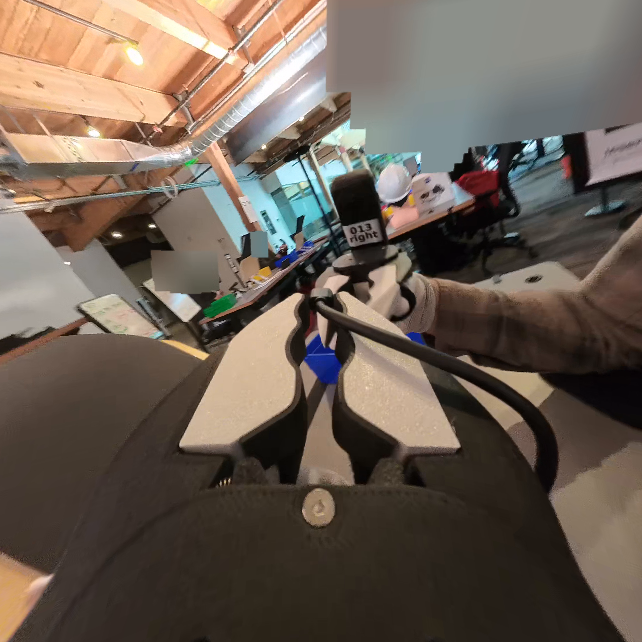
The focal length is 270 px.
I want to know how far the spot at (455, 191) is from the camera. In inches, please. The depth is 83.2 inches.
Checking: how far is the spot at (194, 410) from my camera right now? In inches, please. Its depth is about 2.8 inches.
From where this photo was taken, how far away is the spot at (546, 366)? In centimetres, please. Maybe 36.7 centimetres.
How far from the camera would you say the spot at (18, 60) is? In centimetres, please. Approximately 237.5 centimetres.
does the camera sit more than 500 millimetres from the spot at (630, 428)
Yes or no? no
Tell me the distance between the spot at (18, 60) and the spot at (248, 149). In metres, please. Close to 2.507 metres.
